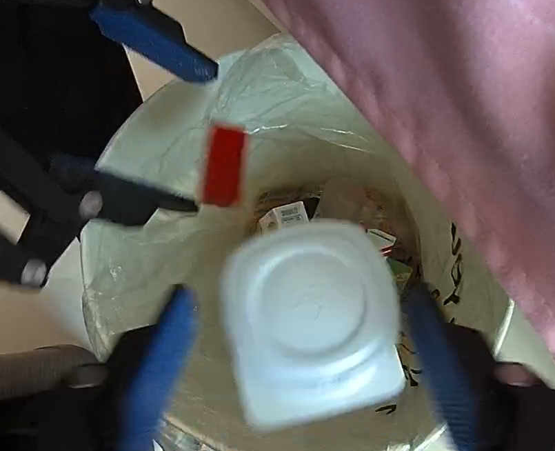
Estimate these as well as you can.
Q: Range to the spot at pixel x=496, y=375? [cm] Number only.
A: 7.6
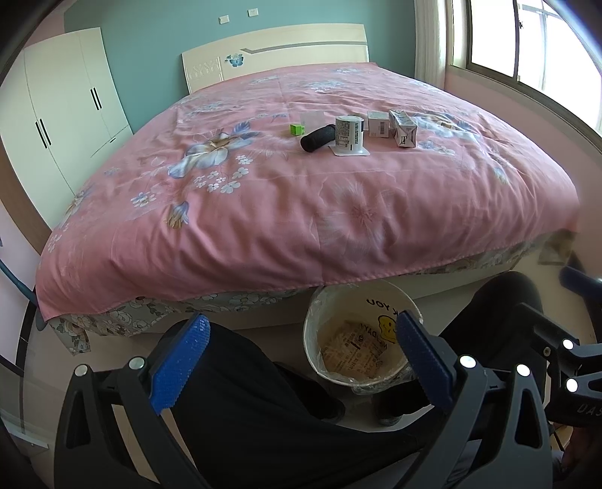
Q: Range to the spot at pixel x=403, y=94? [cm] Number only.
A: 71.7
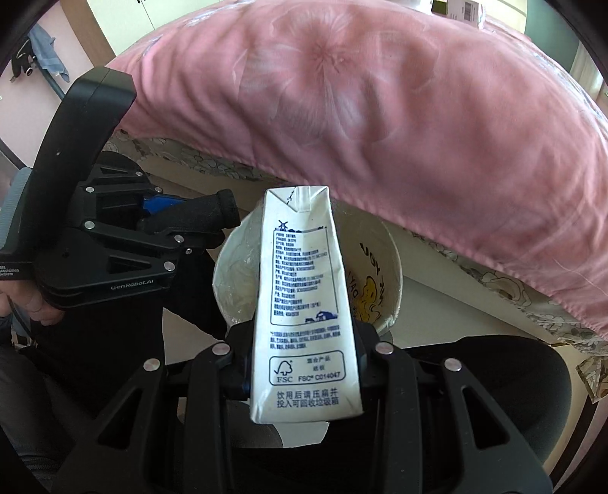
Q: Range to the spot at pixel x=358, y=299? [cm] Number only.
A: 47.0
